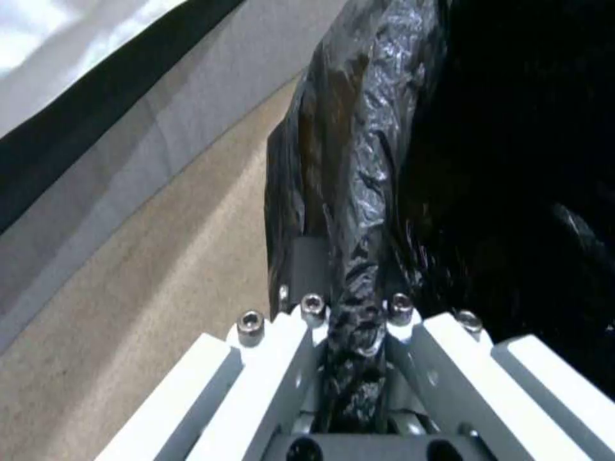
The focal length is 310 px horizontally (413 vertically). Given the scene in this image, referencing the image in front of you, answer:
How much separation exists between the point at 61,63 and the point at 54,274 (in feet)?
1.02

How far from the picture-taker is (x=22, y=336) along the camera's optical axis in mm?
458

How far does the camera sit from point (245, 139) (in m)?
0.64

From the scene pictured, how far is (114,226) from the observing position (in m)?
0.53

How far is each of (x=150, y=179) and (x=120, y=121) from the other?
0.352 ft

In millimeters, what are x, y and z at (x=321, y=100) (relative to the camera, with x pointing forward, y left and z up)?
(122, -6, 38)

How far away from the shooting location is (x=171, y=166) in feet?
1.87

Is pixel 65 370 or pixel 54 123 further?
pixel 65 370

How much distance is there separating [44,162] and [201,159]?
0.31 m

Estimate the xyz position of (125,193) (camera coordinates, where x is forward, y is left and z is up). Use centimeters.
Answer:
(51.8, 30.4, 4.5)

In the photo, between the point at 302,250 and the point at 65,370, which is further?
the point at 65,370

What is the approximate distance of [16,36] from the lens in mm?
233

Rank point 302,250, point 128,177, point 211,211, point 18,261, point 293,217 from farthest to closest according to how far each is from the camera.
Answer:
point 211,211 > point 128,177 > point 18,261 > point 293,217 > point 302,250

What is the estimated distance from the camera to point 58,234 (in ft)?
1.49

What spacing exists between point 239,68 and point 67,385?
18.57 inches

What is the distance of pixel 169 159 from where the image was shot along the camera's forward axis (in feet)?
1.83

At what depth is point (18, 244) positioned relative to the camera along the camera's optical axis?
0.41 m

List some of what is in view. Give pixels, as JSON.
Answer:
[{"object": "trash bin", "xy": [384, 161]}]
